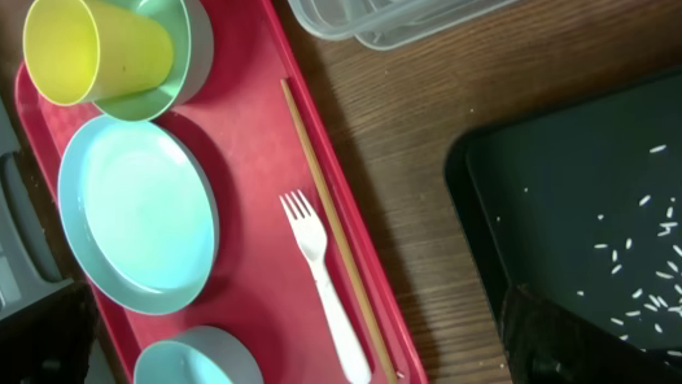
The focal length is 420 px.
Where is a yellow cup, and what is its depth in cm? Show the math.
Location: (75, 51)
Endpoints: (78, 103), (111, 4)
Span in pixels = √((111 - 78)² + (103 - 4)²) = 104 px
Physical span ≈ 7.1 cm
Depth = focal length · physical span / span in pixels = 420 · 7.1 / 104 = 28.7 cm
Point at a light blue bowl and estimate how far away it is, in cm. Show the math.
Location: (174, 363)
Endpoints: (141, 354), (250, 354)
Span in pixels = 250 - 141 = 109 px
Physical span ≈ 9.4 cm
Depth = focal length · physical span / span in pixels = 420 · 9.4 / 109 = 36.2 cm
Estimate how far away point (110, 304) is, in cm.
42.3
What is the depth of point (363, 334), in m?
0.312
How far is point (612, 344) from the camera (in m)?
0.065
